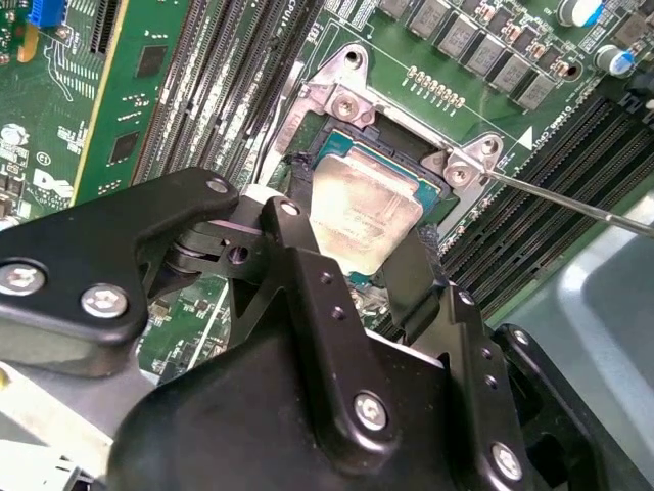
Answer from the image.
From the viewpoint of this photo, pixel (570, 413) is 3.6 inches away.
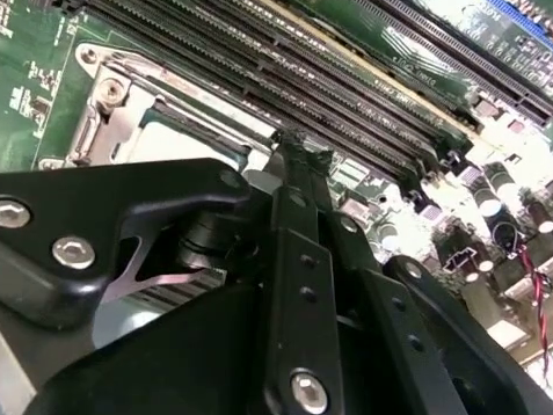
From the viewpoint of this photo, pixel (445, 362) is 3.9 inches away.
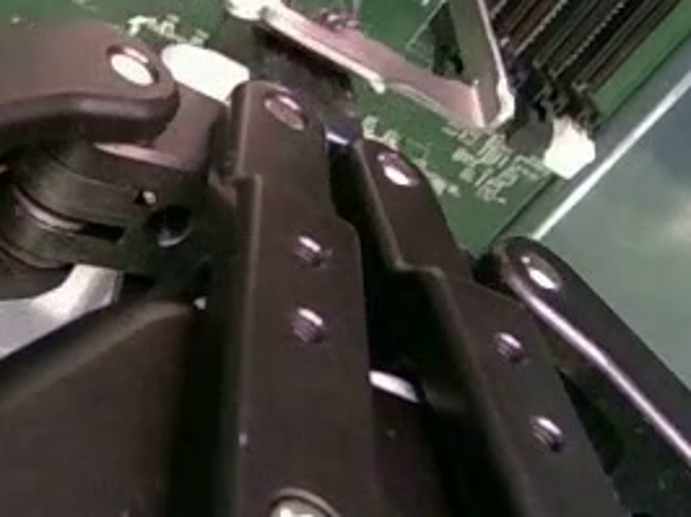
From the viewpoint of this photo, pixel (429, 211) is 5.0 inches away.
